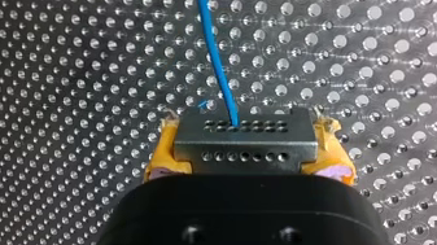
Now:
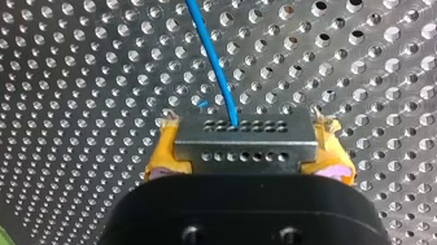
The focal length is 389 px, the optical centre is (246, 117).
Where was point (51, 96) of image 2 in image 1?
[43, 236]
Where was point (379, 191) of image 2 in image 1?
out of view
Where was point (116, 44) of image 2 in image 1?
[100, 224]
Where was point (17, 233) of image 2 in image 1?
out of view
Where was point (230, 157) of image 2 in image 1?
moved
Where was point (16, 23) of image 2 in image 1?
[39, 186]
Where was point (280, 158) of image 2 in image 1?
moved
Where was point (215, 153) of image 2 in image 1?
moved
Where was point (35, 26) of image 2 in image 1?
[51, 192]
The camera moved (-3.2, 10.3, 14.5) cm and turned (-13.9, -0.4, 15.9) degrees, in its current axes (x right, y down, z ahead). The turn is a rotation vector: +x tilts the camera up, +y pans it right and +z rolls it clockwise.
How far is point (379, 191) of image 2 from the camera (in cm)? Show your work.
Same point in image 1: out of view, so can't triangulate
Estimated depth ≈ 29.7 cm
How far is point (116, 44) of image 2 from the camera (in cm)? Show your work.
Same point in image 1: (100, 224)
Lens distortion: small
Corrected for the turn = (100, 224) rotated by (13.9, 0.4, -15.9) degrees = (130, 161)
Shift in y = 161 - 44 = 117 px
Pixels from centre = 161 - 117 = 44 px
Depth = (focal length × move down - pixels from centre × move ahead) / shift = (389 × 10.3 - 44 × 14.5) / 117 = (4006.7 - 638) / 117 = 3368.7 / 117 = 28.8 cm
